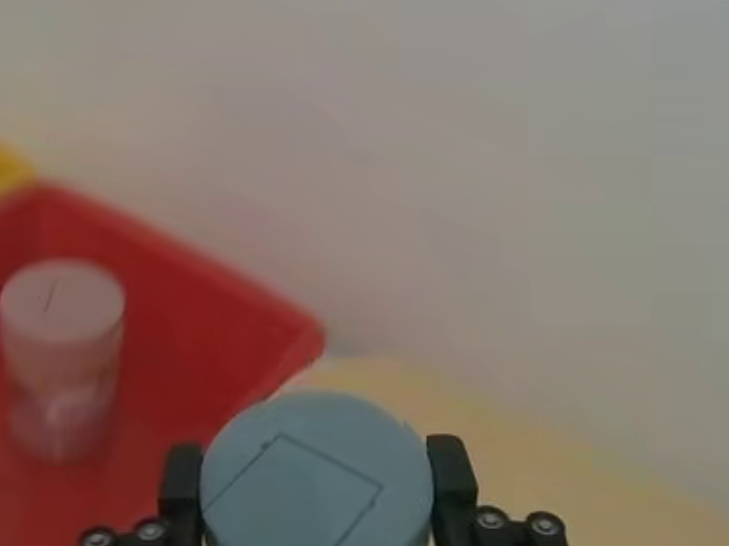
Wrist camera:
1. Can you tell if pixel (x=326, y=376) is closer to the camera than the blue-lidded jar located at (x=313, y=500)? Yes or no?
no
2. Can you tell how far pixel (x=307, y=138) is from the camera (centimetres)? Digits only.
38.9
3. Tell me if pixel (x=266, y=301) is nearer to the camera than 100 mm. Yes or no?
no
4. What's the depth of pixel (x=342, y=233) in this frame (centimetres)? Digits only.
40.7
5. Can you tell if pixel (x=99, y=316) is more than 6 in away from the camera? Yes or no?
yes
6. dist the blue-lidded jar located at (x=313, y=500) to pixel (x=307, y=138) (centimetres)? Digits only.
26.6
